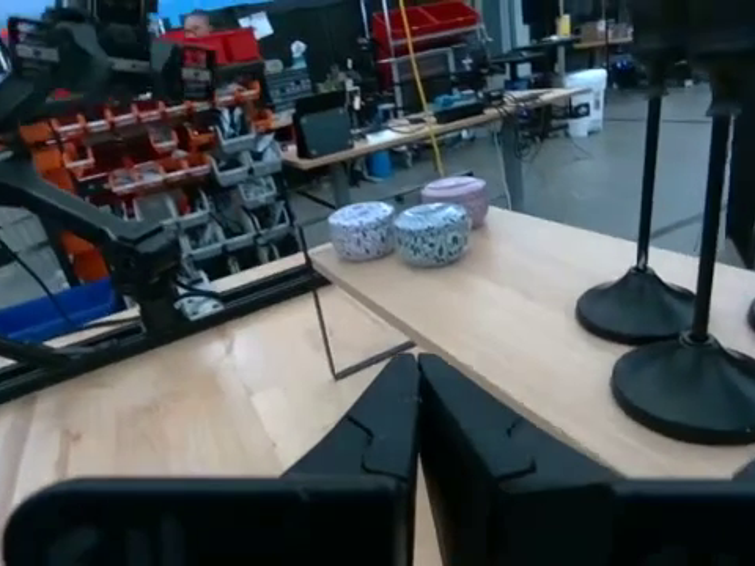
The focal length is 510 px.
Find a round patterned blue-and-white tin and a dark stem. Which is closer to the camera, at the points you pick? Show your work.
Round patterned blue-and-white tin: pixel (431, 225), depth ≈ 39.9 cm
Dark stem: pixel (722, 123), depth ≈ 18.3 cm
Depths: 18.3 < 39.9
Closer: dark stem
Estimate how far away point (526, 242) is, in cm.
43.1
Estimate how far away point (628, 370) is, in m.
0.243
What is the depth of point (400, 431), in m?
0.070
